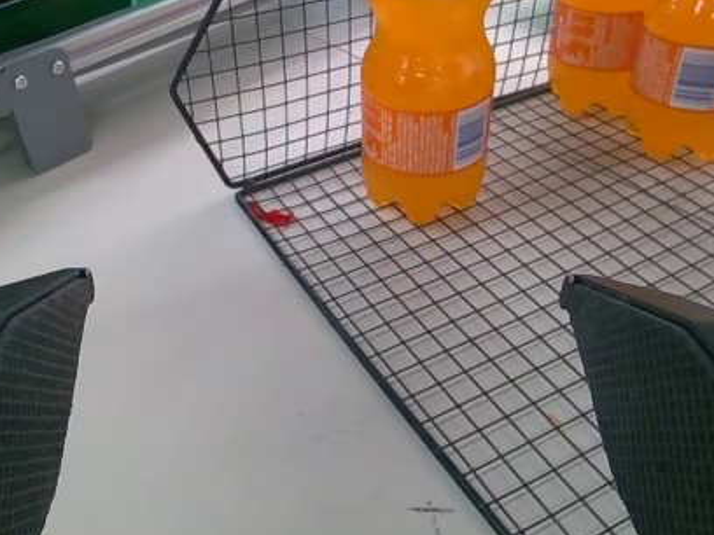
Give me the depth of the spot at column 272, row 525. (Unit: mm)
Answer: 236 mm
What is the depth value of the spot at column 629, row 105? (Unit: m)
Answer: 0.394 m
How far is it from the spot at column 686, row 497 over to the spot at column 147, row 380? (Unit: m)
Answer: 0.238 m
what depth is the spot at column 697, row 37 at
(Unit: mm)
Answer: 342 mm
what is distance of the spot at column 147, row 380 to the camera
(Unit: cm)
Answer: 28.1 cm
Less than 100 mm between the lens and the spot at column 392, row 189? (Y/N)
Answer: N
